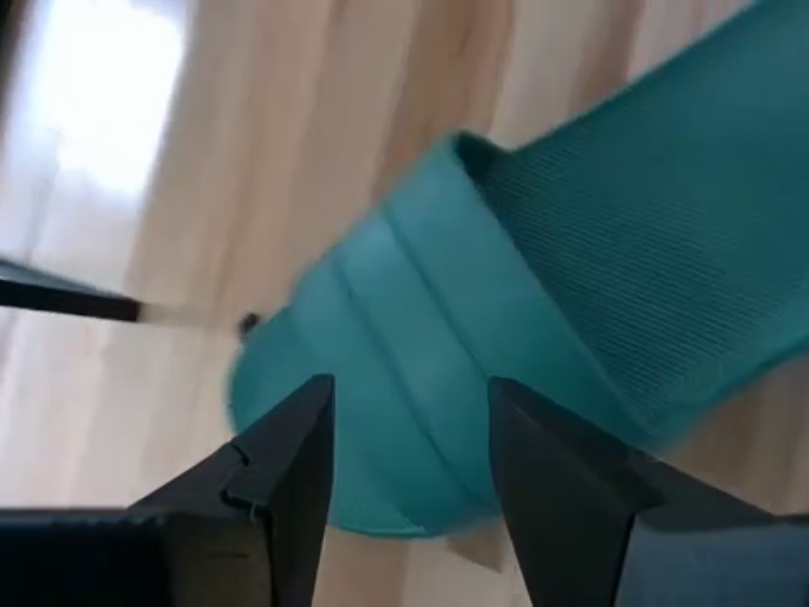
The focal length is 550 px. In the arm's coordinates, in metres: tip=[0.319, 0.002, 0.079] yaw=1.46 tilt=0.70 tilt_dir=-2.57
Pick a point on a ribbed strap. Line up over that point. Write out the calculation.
Ribbed strap: pixel (415, 365)
Going straight down, the gripper lands at: (462, 403)
Offset right in the picture ≈ -0.012 m
Offset up in the picture ≈ 0.010 m
Picture right, in the arm's axes = (cos(yaw), sin(yaw)) = (cos(1.46), sin(1.46)) = (0.111, 0.994)
Picture up, in the arm's axes = (-sin(yaw), cos(yaw)) = (-0.994, 0.111)
Move = offset right × picture right + offset up × picture up = -0.012 × (0.111, 0.994) + 0.010 × (-0.994, 0.111) = (-0.011, -0.011) m
New position = tip + move = (0.319, 0.002) + (-0.011, -0.011) = (0.308, -0.009) m
Distance to move = √((-0.011)² + (-0.011)²) = 0.016 m
Lined up to begin with (within 0.02 m)? 0.016 < 0.02, so yes
